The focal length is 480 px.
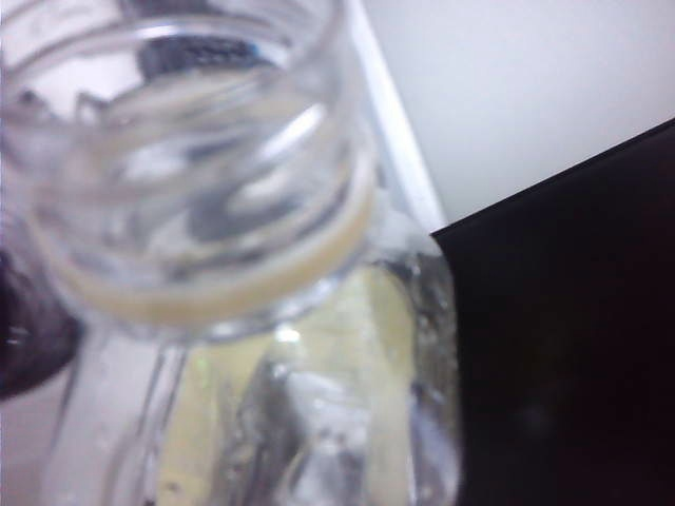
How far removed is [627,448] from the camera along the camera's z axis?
0.20m

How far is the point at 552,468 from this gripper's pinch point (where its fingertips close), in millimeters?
168

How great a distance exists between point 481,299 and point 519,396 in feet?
0.16

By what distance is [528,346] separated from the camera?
224 millimetres

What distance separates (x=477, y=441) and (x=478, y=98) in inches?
9.53

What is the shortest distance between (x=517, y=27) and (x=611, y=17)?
0.06m

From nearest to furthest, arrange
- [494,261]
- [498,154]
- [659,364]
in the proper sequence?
[659,364] < [494,261] < [498,154]

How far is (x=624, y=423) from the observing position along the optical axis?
200mm

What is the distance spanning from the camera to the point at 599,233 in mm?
210

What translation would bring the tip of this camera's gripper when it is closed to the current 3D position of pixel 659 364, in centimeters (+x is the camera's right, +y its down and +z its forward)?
(13.7, 0.9, 9.9)

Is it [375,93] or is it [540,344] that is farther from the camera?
[375,93]

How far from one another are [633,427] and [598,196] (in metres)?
0.10

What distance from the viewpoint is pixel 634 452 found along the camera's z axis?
0.20 metres

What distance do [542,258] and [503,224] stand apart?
0.083 ft

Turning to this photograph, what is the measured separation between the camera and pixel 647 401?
0.20 metres

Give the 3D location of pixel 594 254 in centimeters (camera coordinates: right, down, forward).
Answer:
(10.9, 0.1, 21.0)

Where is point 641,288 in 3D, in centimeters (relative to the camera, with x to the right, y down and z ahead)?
(12.3, 1.5, 20.0)

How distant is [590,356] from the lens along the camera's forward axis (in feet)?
0.69

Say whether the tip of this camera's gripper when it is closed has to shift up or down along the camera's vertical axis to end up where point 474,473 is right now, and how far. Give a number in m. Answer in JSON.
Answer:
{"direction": "down", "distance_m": 0.072}

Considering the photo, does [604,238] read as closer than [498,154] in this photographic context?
Yes

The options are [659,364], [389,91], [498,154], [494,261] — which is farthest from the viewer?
[389,91]

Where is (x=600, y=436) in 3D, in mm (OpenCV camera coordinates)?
(109, 79, 204)

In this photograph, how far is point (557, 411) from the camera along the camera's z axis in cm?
21.5

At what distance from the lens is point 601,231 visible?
0.21 metres

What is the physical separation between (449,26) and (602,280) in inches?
10.02

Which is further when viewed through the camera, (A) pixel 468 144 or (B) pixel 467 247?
(A) pixel 468 144
